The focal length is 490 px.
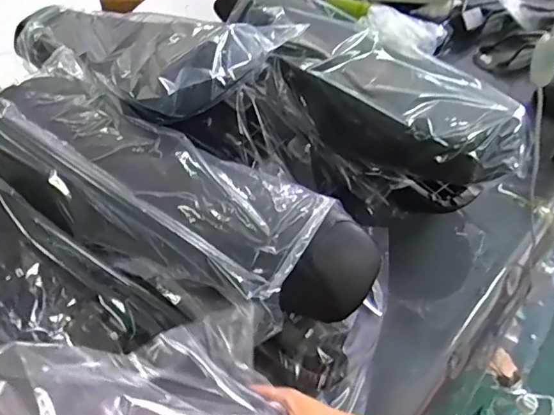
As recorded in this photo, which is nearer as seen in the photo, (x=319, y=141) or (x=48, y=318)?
(x=48, y=318)

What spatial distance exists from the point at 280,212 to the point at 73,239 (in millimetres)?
282

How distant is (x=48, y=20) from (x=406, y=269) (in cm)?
79.1

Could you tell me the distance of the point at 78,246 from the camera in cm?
61.0

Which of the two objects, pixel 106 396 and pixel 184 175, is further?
pixel 184 175

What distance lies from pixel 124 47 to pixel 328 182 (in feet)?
1.221

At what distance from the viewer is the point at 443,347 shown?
887 millimetres

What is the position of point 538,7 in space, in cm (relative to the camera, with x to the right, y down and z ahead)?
(59.8, -45.9, 112.4)

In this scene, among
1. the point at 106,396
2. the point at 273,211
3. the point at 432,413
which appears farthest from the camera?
the point at 432,413

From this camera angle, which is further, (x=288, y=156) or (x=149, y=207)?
(x=288, y=156)

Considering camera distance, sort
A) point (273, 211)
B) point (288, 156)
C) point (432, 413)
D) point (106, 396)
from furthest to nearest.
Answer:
point (432, 413), point (288, 156), point (273, 211), point (106, 396)

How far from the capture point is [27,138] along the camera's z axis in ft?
2.031

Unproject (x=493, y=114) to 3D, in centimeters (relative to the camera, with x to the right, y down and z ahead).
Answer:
(29.5, -12.7, 67.1)

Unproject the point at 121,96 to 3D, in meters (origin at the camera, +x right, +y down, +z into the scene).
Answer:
(-0.218, -0.157, 0.675)

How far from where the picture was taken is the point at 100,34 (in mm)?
762

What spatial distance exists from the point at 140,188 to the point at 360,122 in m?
0.324

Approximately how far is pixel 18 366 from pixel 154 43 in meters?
0.530

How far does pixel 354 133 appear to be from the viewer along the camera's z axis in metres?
0.725

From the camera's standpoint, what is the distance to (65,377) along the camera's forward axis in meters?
0.291

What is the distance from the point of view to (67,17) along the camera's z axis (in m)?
0.860

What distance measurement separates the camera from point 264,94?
2.552ft

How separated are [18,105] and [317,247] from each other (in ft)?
1.539

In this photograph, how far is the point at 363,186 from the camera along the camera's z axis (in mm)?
756
